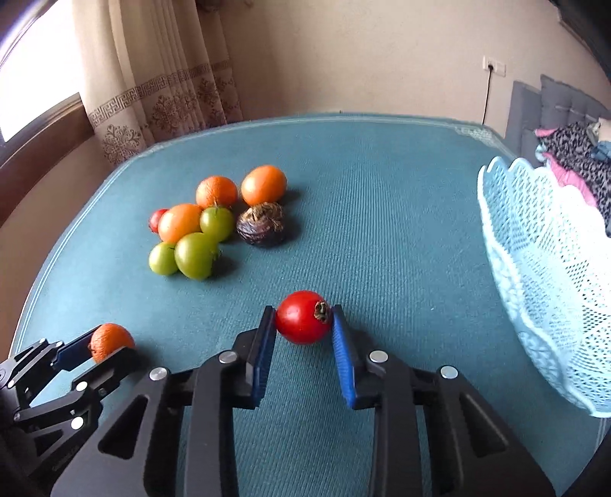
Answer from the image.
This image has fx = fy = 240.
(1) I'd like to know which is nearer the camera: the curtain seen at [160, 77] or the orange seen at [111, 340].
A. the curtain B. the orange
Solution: B.
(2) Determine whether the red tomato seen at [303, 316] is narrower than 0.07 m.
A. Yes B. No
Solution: A.
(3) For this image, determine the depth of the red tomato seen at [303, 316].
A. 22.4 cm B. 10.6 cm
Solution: B.
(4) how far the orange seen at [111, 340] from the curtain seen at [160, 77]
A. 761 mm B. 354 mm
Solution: A.
